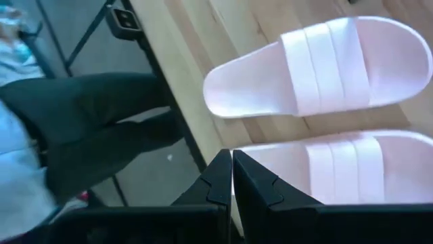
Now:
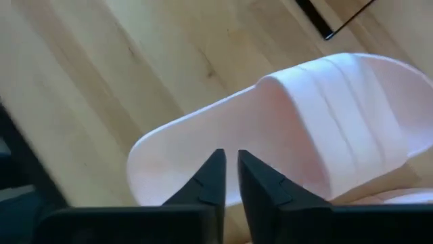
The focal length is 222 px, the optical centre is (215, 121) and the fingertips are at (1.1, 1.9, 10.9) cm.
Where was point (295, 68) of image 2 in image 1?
[301, 30]
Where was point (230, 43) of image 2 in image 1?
[274, 8]
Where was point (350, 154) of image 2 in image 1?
[318, 93]
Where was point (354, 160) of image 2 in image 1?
[320, 97]
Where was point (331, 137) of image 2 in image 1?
[307, 79]
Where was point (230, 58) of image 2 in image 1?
[273, 20]
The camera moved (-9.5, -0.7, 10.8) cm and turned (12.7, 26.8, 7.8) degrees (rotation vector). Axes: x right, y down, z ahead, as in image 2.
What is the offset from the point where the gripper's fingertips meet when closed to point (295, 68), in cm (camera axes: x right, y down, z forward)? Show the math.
Same point in image 1: (301, 30)
Lens distortion: small
With the camera's turn undone = (301, 30) rotated by (-12.7, -26.8, -7.8) degrees = (183, 84)
Disparity in x = 183 - 295 = -112 px
Pixels from centre = 183 - 215 = -32 px
Depth = (focal length × move right - pixels from centre × move ahead) / disparity = (222 × (-9.5) - (-32) × 10.8) / (-112) = (-2109 - (-345.6)) / (-112) = -1763.4 / (-112) = 15.7 cm
Right of the camera = (x - centre x) × depth / focal length = (295 - 215) × 15.7 / 222 = 5.7 cm
Down from the camera = (y - centre y) × depth / focal length = (68 - 121) × 15.7 / 222 = -3.7 cm
From the fingertips = (right, down, depth) - fingertips = (5.7, -3.7, 15.7) - (1.1, 1.9, 10.9) = (4.6, -5.6, 4.8) cm
If I closed now, would that point be between the fingertips? no
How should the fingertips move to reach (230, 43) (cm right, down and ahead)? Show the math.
Same point in image 1: (274, 8)
Lens distortion: small
With the camera's turn undone = (274, 8) rotated by (-12.7, -26.8, -7.8) degrees = (156, 65)
Disparity in x = 156 - 230 = -74 px
Pixels from centre = 156 - 215 = -59 px
Depth = (focal length × move right - pixels from centre × move ahead) / disparity = (222 × (-9.5) - (-59) × 10.8) / (-74) = (-2109 - (-637.2)) / (-74) = -1471.8 / (-74) = 19.9 cm
Right of the camera = (x - centre x) × depth / focal length = (230 - 215) × 19.9 / 222 = 1.3 cm
Down from the camera = (y - centre y) × depth / focal length = (43 - 121) × 19.9 / 222 = -7.0 cm
From the fingertips = (right, down, depth) - fingertips = (1.3, -7.0, 19.9) - (1.1, 1.9, 10.9) = (0.2, -8.9, 9.0) cm
If I closed now, would that point be between the fingertips? no
